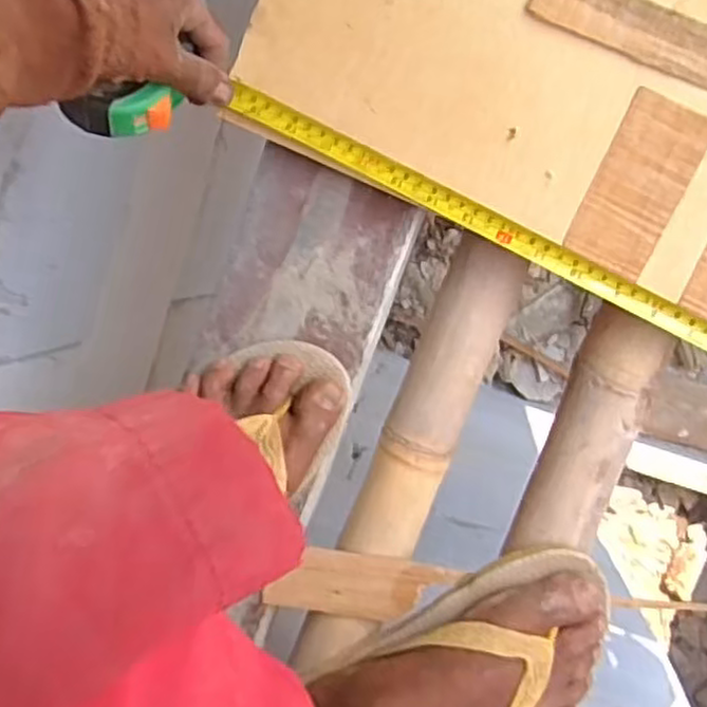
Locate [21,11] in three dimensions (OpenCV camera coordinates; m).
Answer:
(-0.154, -0.160, 0.355)

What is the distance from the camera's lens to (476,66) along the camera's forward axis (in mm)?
440

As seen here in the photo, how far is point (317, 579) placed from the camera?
0.536m

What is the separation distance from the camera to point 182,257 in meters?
0.873

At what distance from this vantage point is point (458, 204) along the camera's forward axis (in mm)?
462

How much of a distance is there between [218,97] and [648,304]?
30.0 centimetres

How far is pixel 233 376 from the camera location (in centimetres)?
50.3

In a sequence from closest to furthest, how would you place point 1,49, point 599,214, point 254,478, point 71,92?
point 254,478 → point 1,49 → point 71,92 → point 599,214

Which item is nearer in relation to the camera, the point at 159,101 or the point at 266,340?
the point at 159,101

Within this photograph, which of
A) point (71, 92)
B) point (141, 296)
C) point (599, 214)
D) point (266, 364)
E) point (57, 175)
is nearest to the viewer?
point (71, 92)

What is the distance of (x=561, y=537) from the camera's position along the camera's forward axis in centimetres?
50.6

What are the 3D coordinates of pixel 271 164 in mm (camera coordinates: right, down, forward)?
(-55, -127, 502)

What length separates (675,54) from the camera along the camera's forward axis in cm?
40.6

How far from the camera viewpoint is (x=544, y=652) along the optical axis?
0.480 meters

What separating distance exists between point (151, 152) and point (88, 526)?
0.738 meters

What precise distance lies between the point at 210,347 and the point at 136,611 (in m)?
0.420

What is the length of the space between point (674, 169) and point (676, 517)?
6.693 feet

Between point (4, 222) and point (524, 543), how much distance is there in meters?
0.464

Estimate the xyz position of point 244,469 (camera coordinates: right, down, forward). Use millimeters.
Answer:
(-17, 18, 128)

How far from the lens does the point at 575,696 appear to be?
498mm

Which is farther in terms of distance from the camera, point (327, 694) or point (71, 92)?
point (327, 694)

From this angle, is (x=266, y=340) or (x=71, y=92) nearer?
(x=71, y=92)

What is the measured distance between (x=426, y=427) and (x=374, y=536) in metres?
0.082
